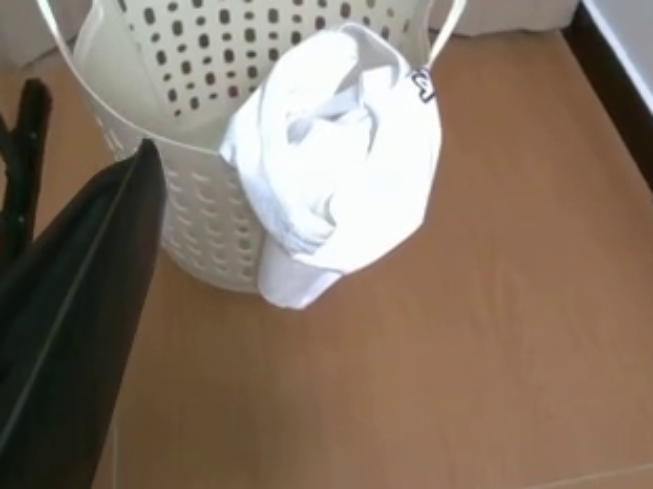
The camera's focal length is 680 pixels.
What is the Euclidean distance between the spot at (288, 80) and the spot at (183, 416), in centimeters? 43.4 centimeters
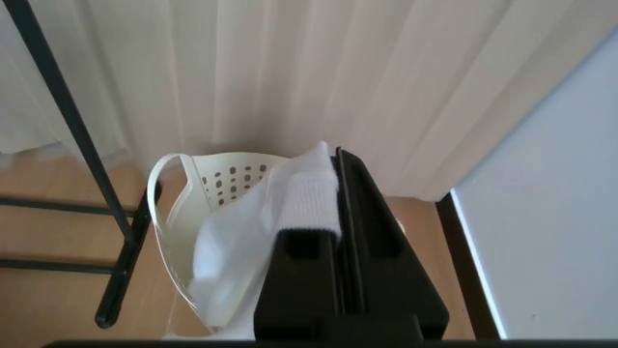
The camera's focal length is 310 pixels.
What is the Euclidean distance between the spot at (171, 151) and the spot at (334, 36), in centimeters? 60.6 centimeters
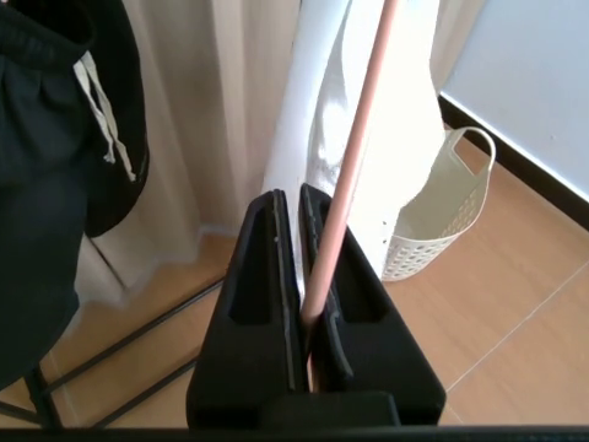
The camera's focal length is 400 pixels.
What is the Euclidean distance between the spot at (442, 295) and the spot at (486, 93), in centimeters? 76.4 centimeters
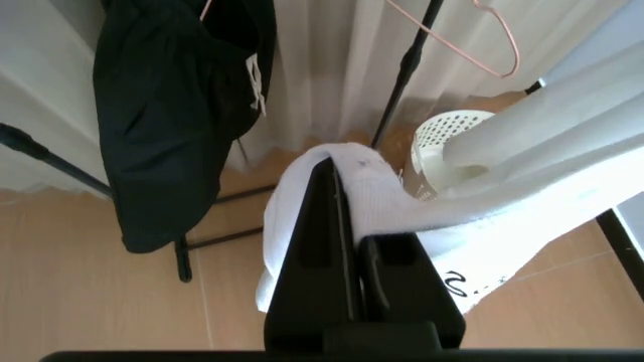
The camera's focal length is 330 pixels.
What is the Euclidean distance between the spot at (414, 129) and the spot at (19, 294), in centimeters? 176.0 centimeters
